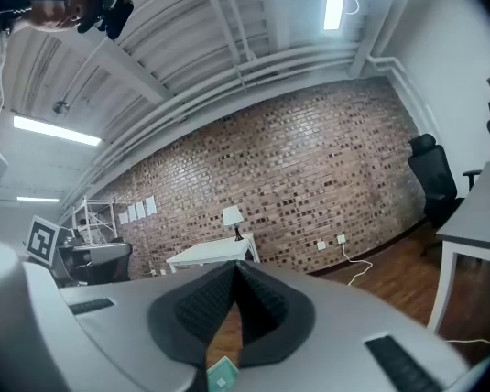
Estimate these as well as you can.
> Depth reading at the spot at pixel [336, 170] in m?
1.45
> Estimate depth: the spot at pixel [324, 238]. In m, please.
1.45
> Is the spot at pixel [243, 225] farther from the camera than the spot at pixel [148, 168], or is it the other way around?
spot at pixel [148, 168]
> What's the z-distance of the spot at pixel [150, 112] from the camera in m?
1.71
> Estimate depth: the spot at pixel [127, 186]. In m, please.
2.08
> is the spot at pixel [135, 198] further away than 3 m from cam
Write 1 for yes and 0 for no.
0
